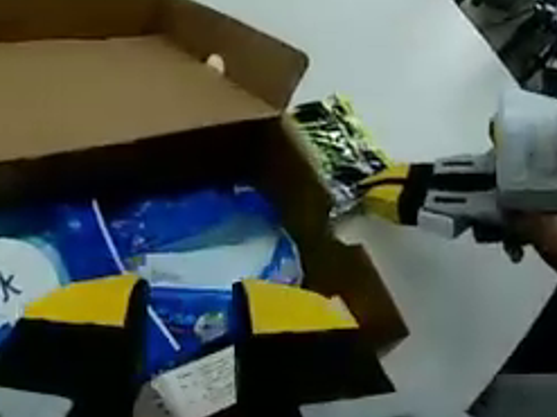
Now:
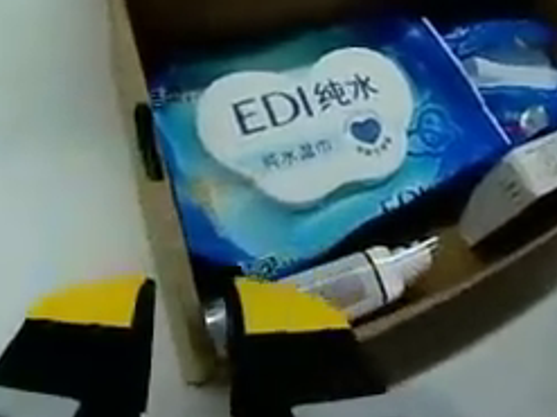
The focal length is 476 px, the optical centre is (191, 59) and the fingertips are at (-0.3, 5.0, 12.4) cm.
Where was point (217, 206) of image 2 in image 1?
out of view
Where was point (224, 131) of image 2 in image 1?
out of view
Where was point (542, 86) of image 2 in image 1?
[226, 286]
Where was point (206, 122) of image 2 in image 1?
out of view
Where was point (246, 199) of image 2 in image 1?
out of view
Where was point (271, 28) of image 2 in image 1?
out of view
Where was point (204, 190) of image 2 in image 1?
out of view
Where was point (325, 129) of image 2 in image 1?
out of view
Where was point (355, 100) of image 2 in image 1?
out of view
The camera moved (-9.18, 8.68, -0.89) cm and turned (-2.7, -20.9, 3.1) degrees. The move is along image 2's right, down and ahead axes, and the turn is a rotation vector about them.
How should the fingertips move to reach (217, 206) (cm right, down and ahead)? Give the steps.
Same point in image 1: out of view, so can't triangulate
Depth ≈ 19.2 cm
Right of the camera ≈ 1.1 cm
Down from the camera ≈ 6.1 cm
Offset = (right, down, depth) − fingertips = (1.1, 6.1, 19.2) − (-0.3, 5.0, 12.4) = (1.4, 1.1, 6.8) cm
Would closing now pinch that exact spot? no
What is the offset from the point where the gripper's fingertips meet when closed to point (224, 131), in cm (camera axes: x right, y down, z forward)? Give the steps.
Same point in image 1: out of view, so can't triangulate
Depth ≈ 21.2 cm
Right of the camera = (x − centre x) × depth / focal length = (224 − 191) × 21.2 / 476 = 1.5 cm
Down from the camera = (y − centre y) × depth / focal length = (131 − 59) × 21.2 / 476 = 3.2 cm
Offset = (right, down, depth) − fingertips = (1.5, 3.2, 21.2) − (-0.3, 5.0, 12.4) = (1.8, -1.8, 8.8) cm
Would closing now pinch that exact spot? no
